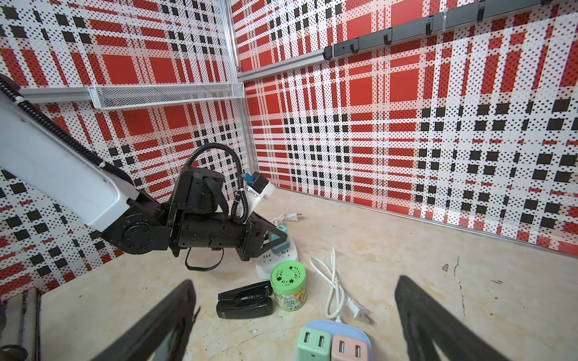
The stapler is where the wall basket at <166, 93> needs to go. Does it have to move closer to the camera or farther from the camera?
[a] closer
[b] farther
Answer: a
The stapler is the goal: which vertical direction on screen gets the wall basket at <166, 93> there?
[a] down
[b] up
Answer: a
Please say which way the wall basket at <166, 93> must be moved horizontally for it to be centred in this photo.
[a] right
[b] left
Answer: a
